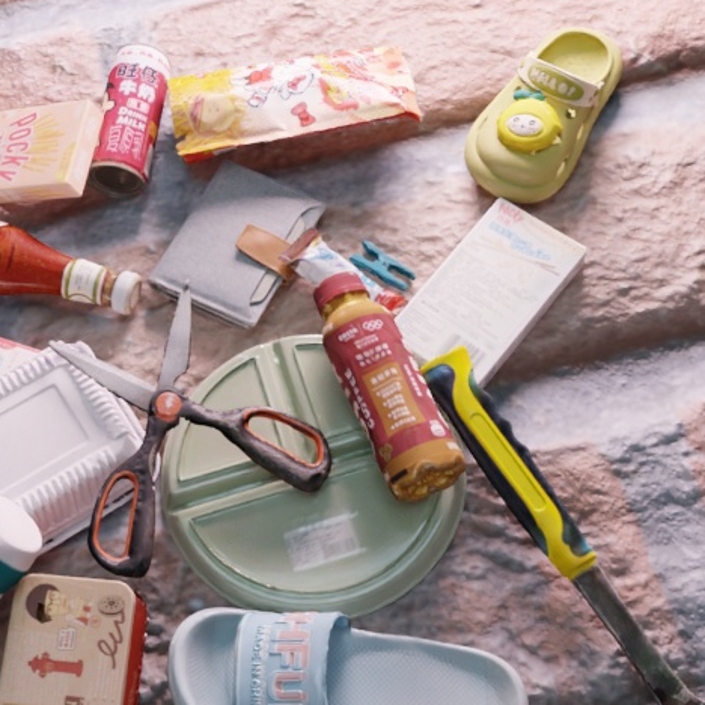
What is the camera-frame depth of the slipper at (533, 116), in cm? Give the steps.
Opposite edges: (597, 31), (492, 194)
Real size parallel to the image plane ≈ 16.2 cm
Size in pixels = √((597 - 492)² + (194 - 31)²) = 194 px
Focal length ≈ 1380 px
Depth = focal length · real size / size in pixels = 1380 · 16.2 / 194 = 115.2 cm
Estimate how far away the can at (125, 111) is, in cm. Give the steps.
Opposite edges: (144, 44), (115, 196)
Real size parallel to the image plane ≈ 13.4 cm
Size in pixels = √((144 - 115)² + (196 - 44)²) = 155 px
Depth = focal length · real size / size in pixels = 1380 · 13.4 / 155 = 119.3 cm
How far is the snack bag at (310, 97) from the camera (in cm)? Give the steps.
Opposite edges: (172, 121), (413, 77)
Real size parallel to the image plane ≈ 20.8 cm
Size in pixels = √((413 - 172)² + (121 - 77)²) = 245 px
Depth = focal length · real size / size in pixels = 1380 · 20.8 / 245 = 117.2 cm
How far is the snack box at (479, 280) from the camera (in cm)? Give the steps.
Opposite edges: (540, 219), (423, 363)
Real size parallel to the image plane ≈ 14.5 cm
Size in pixels = √((540 - 423)² + (363 - 219)²) = 186 px
Depth = focal length · real size / size in pixels = 1380 · 14.5 / 186 = 107.6 cm
